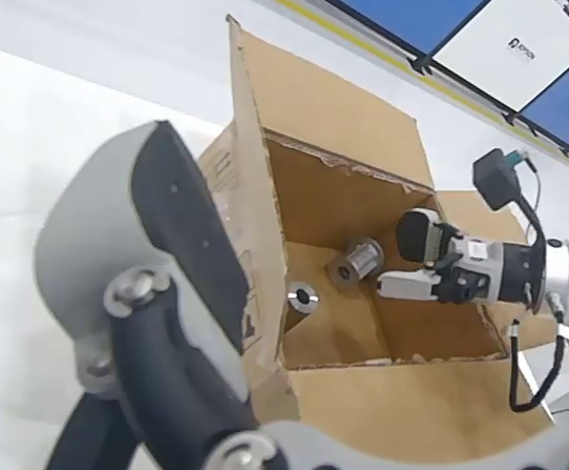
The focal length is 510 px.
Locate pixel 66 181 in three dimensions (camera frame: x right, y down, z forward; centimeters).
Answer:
(-20.7, -5.4, 55.0)

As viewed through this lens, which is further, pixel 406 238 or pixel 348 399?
pixel 406 238

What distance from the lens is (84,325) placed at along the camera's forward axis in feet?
0.310

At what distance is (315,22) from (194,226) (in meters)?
2.795

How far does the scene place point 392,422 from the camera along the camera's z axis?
0.375 m

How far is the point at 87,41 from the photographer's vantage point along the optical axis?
5.287 feet

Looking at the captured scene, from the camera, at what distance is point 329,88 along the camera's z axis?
23.52 inches

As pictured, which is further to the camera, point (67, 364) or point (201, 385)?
point (67, 364)

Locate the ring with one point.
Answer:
[302,299]

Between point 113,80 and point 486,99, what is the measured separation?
121.00 inches

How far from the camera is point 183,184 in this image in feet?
0.380

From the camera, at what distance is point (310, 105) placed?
561 millimetres

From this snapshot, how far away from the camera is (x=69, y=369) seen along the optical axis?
46.2 cm

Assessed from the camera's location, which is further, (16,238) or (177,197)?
(16,238)

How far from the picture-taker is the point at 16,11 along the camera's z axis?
4.959ft

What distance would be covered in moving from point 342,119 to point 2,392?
389 mm

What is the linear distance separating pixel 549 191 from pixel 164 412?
4.021 meters

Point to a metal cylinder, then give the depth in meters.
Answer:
(357,260), 0.663 meters

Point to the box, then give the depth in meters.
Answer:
[344,170], 0.579 meters

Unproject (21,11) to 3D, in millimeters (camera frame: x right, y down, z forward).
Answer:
(-739, -627, 1524)
